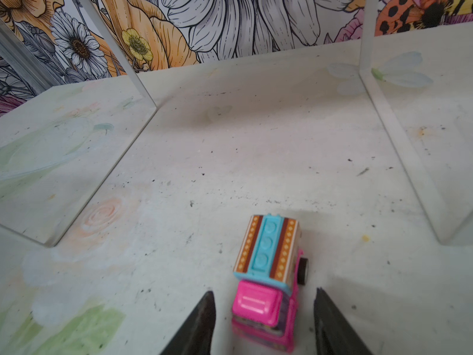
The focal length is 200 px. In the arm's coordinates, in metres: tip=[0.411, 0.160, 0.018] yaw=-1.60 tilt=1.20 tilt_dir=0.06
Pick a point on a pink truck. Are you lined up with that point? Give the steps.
Pink truck: pixel (271, 265)
Where the gripper would land if lowered vertically: (262, 301)
Gap right in the image: about 0.008 m
Gap up in the image: about 0.008 m
Image right, in the arm's axes = (cos(yaw), sin(yaw)) = (cos(-1.60), sin(-1.60)) = (-0.029, -1.000)
Image up, in the arm's axes = (-sin(yaw), cos(yaw)) = (1.000, -0.029)
Move = gap right * image right + gap up * image up = 0.008 * (-0.029, -1.000) + 0.008 * (1.000, -0.029) = (0.008, -0.008) m
Goal = tip + move = (0.411, 0.160) + (0.008, -0.008) = (0.419, 0.152) m
Length of the move = sqrt(0.008^2 + (-0.008)^2) = 0.011 m
Lined up (within 0.02 m)? 0.011 < 0.02, so yes
